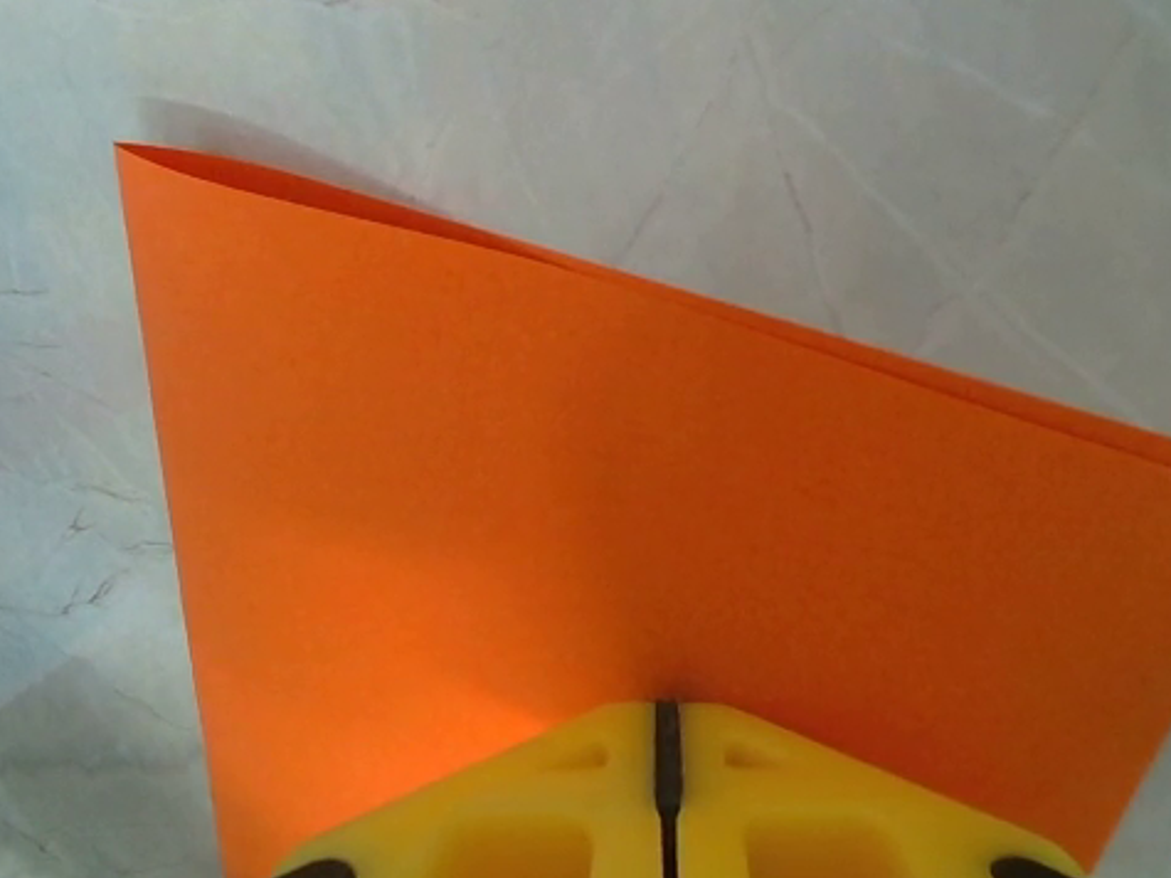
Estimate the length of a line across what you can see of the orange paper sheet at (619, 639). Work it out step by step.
Physical size ~ 10.0 cm
Edges: (170, 504), (1129, 793)
Apparent size = sqrt((1129 - 170)**2 + (793 - 504)**2) = 1002 px
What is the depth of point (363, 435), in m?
0.092
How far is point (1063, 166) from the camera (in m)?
0.059
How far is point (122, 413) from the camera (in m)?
0.112
